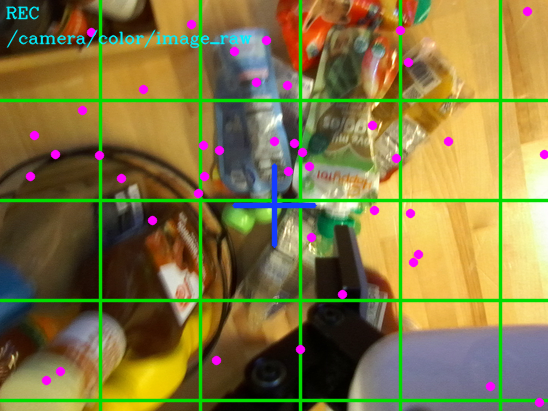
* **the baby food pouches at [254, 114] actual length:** 15.6 cm
